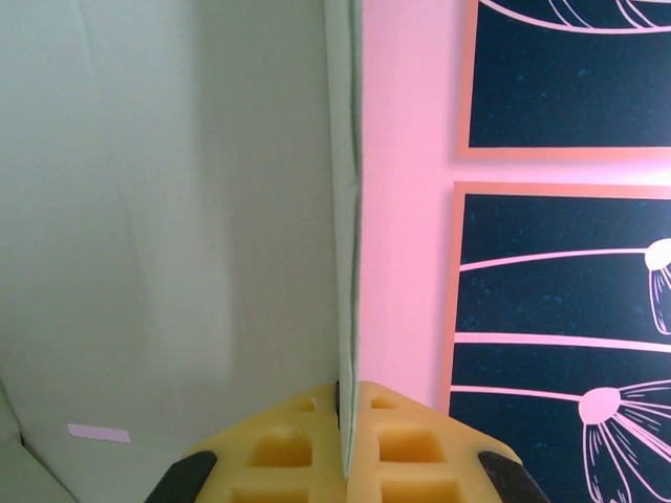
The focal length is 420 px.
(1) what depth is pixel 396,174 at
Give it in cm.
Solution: 41 cm
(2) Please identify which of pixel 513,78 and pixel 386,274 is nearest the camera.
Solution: pixel 513,78
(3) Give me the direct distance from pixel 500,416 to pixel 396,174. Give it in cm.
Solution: 27 cm
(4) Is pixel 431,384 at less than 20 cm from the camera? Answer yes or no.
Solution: no
